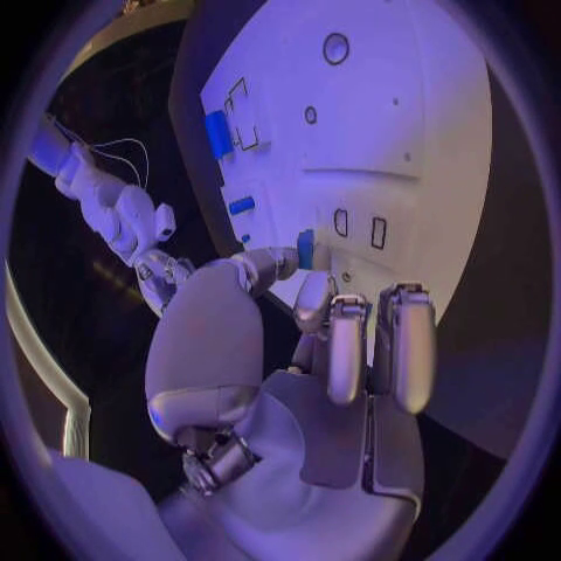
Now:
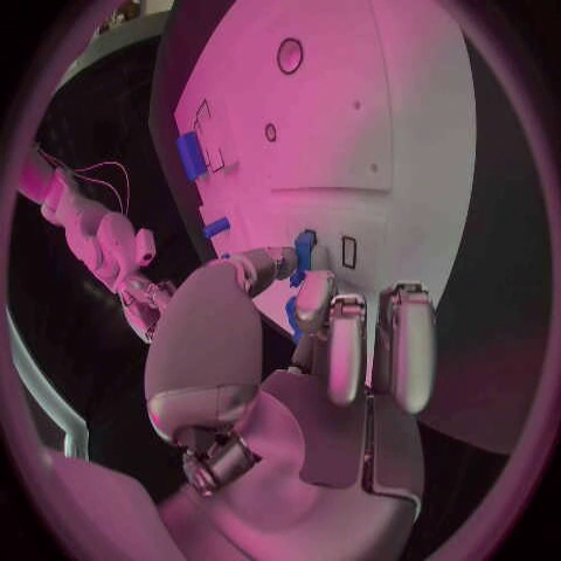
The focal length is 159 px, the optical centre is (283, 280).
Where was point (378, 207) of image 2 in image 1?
[407, 193]
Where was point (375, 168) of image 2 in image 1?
[408, 157]
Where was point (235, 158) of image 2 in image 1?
[269, 137]
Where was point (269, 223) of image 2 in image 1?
[298, 203]
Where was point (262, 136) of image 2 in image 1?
[301, 117]
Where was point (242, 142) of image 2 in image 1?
[277, 122]
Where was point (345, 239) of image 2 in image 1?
[376, 219]
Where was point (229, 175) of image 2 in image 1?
[259, 155]
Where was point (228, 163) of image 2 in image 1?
[262, 140]
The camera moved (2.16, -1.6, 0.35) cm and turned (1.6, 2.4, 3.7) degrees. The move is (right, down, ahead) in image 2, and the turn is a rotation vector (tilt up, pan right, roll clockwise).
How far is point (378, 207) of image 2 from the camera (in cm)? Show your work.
In image 1: (407, 193)
Lens distortion: too large to triangulate
Depth by eye ≈ 9.1 cm
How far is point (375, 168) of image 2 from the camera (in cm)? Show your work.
In image 1: (408, 157)
Lens distortion: too large to triangulate
Depth by eye ≈ 7.7 cm
